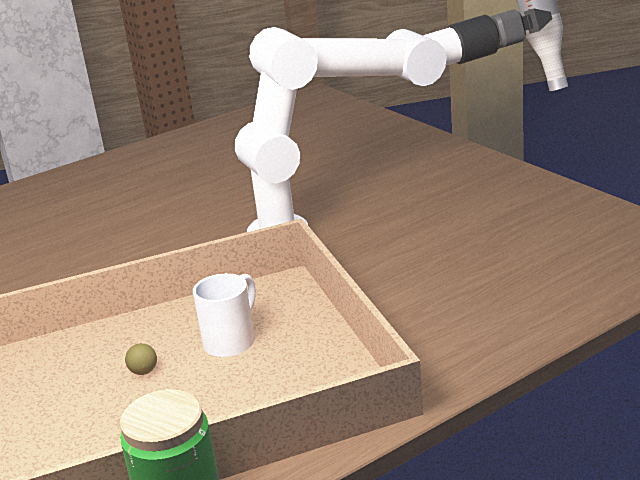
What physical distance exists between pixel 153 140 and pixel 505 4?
1.650 metres

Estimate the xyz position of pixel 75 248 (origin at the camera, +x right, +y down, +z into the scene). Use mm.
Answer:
(-394, 14, 1560)

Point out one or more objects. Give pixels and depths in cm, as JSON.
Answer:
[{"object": "bottle", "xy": [547, 41], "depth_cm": 153.6}, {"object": "mug", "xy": [225, 315], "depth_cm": 121.2}]

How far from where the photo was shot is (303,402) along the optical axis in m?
1.036

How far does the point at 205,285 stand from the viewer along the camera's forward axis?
1.256 m

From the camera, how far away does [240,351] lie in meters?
1.242

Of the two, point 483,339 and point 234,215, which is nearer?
point 483,339

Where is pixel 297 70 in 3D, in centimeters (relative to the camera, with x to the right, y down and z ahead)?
(-3.1, -23.6, 135.2)

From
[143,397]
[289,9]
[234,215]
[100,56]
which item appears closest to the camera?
[143,397]

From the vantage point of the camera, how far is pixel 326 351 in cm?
122.8

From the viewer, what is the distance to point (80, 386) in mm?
1214

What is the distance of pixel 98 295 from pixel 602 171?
246.4cm

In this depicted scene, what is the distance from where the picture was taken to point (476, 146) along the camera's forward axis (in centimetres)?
176.0

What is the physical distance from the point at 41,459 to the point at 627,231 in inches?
34.52

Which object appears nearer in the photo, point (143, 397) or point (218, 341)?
point (143, 397)

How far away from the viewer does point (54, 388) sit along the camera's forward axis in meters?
1.216

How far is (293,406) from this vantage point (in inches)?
40.70

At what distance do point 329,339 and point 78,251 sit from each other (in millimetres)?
510
